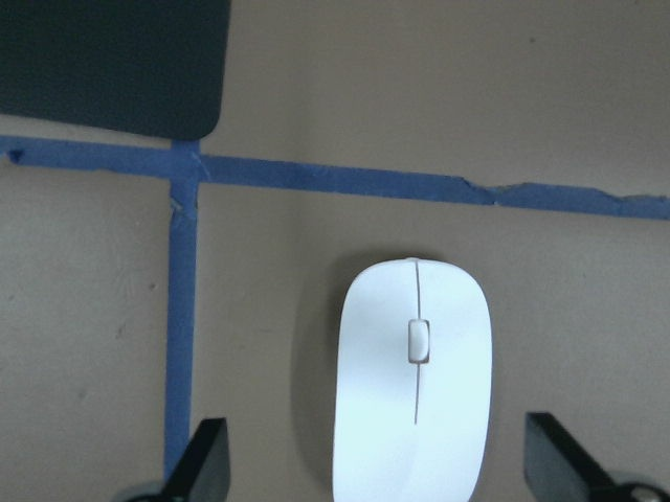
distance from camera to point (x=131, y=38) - 0.161 metres.
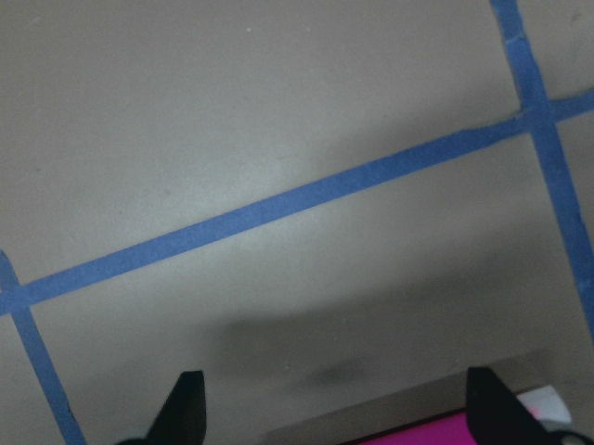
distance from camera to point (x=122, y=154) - 0.183 metres.
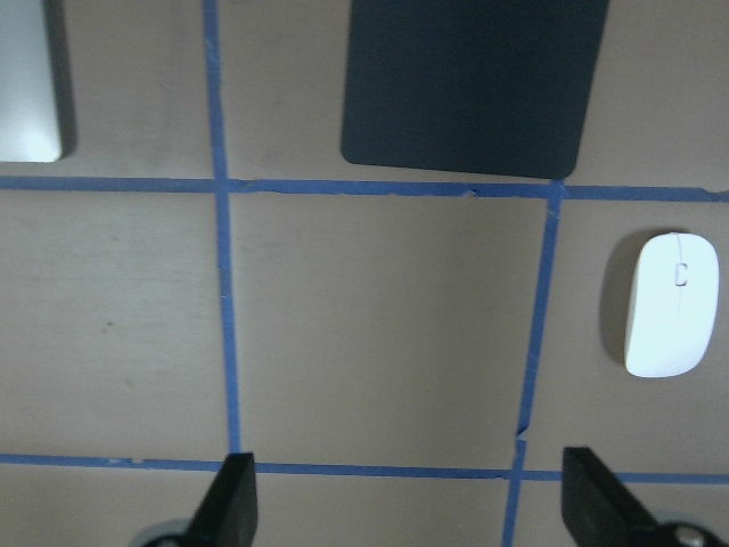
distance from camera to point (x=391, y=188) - 0.340 metres.
